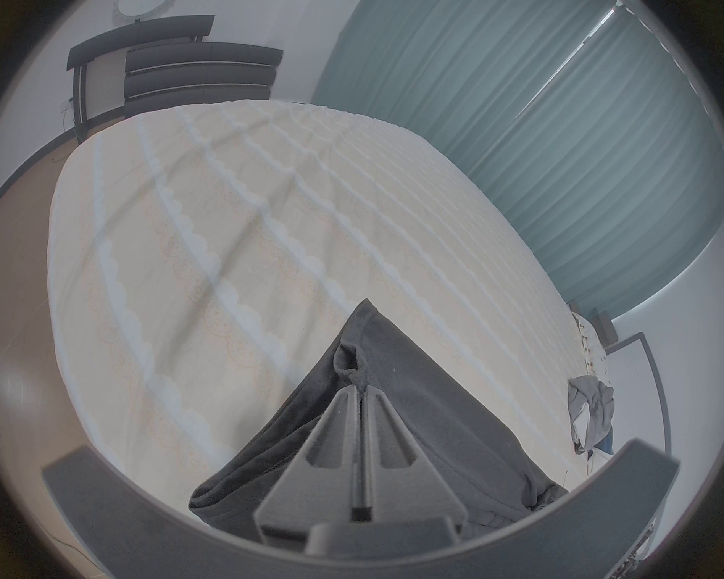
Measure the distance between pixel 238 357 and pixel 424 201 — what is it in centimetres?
41.9

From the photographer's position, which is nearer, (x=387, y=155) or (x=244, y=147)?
(x=244, y=147)

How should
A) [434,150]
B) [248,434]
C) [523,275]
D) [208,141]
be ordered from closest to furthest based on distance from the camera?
[248,434] < [208,141] < [523,275] < [434,150]

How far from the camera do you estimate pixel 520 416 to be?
222 millimetres

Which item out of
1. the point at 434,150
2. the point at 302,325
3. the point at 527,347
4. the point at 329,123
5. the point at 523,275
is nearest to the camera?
the point at 302,325

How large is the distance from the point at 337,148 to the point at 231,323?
0.378m

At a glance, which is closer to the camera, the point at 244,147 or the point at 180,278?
the point at 180,278

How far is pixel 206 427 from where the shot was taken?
0.291ft

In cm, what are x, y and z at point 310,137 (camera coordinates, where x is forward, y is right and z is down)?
(32.5, -10.1, -30.0)

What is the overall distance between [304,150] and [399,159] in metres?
0.305

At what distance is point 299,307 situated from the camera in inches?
6.31

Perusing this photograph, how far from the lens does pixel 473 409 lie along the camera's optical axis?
18.1 cm

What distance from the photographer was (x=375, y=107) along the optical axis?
4.206ft

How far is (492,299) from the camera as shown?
1.095 feet

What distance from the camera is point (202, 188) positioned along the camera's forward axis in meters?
0.163

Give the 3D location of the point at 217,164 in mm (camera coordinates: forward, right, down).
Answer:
(190, -184, -160)

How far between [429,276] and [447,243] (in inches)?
4.72

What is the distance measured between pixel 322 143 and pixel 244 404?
0.423 m

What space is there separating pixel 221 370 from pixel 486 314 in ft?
1.159

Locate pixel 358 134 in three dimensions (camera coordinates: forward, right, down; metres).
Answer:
(0.449, -0.008, -0.415)

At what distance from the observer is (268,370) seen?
12.6 centimetres

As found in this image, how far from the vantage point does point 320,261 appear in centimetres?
19.2

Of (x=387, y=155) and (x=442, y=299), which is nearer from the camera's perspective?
(x=442, y=299)
